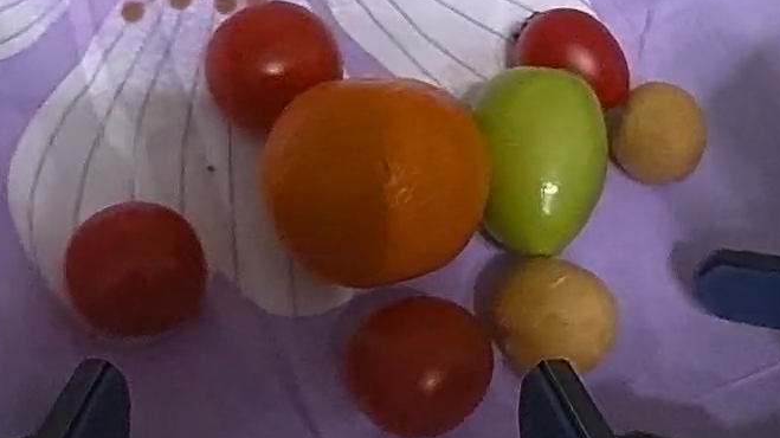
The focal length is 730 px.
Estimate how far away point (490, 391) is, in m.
0.147
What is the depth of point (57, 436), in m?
0.091
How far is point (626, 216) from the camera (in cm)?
17.2
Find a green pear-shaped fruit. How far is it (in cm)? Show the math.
Position in the image: (539, 120)
Edges: (535, 67), (552, 253)
Size in the image = √((552 − 535)² + (253 − 67)²) = 187 px
True size ≈ 4.1 cm
Depth = focal length × true size / size in the image = 730 × 4.1 / 187 = 16.0 cm
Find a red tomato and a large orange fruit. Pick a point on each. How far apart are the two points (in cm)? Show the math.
Red tomato: pixel (420, 365), depth ≈ 13.1 cm
Large orange fruit: pixel (374, 173), depth ≈ 13.1 cm
Offset across the image ≈ 3.6 cm
Depth offset = 13.1 − 13.1 = 0.0 cm
Straight-line distance = √(offset across the image² + depth offset²) = √(3.6² + 0.0²) = 3.6 cm
